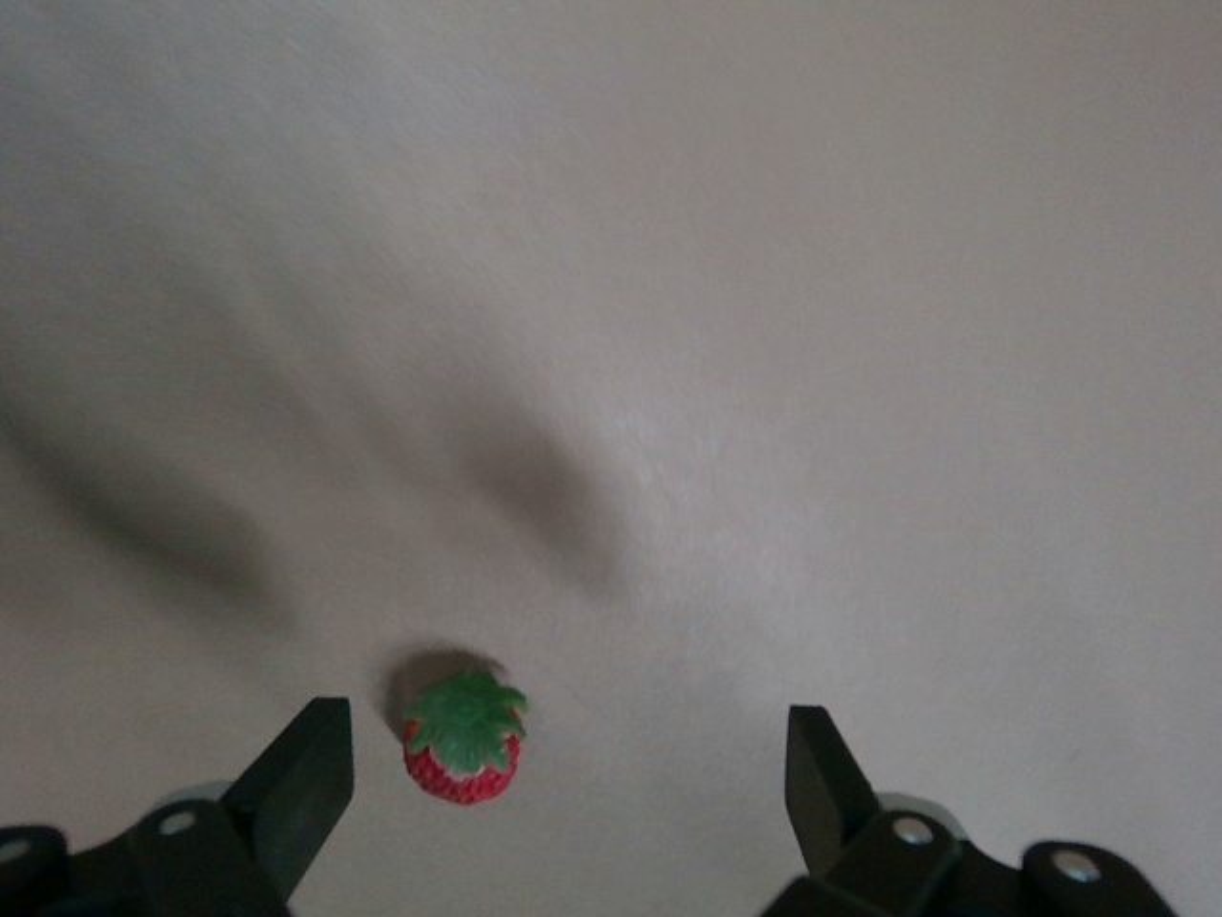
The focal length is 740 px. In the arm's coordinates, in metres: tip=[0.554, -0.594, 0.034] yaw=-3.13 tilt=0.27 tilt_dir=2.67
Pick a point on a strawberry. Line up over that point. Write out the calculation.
Strawberry: at (464, 734)
Spot straight below the gripper: (544, 665)
Gap right in the picture ≈ -0.023 m
Gap up in the picture ≈ -0.008 m
Picture right, in the arm's axes = (cos(yaw), sin(yaw)) = (cos(-3.13), sin(-3.13)) = (-1.000, -0.012)
Picture up, in the arm's axes = (-sin(yaw), cos(yaw)) = (0.012, -1.000)
Move = gap right × picture right + gap up × picture up = -0.023 × (-1.000, -0.012) + (-0.008) × (0.012, -1.000) = (0.023, 0.008) m
Target = tip + move = (0.554, -0.594) + (0.023, 0.008) = (0.577, -0.586) m
Distance to move = √(0.023² + 0.008²) = 0.024 m
Lined up already (within 0.02 m)? 0.024 ≥ 0.02, so no
